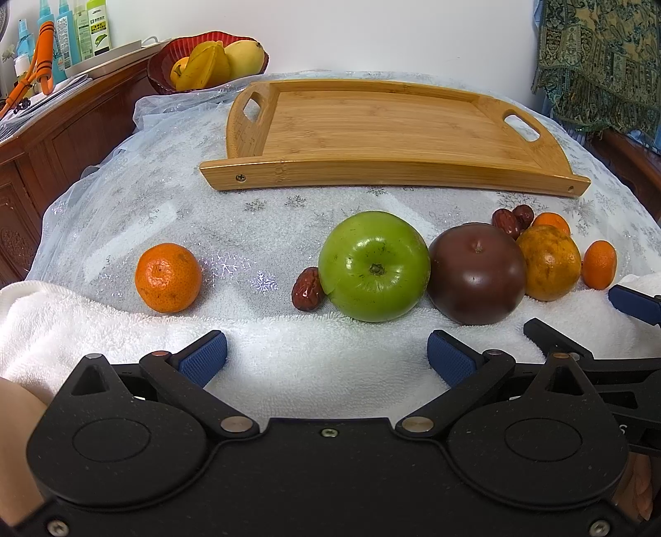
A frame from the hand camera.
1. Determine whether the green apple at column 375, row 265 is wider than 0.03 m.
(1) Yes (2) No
1
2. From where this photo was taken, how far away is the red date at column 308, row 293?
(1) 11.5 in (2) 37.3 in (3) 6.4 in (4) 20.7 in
3
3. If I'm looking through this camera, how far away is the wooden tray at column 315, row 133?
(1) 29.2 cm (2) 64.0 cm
1
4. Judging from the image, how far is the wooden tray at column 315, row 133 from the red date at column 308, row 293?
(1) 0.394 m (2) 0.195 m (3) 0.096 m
2
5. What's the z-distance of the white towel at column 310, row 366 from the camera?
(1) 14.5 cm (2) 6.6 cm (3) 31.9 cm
1
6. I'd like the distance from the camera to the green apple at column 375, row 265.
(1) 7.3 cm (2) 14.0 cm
2
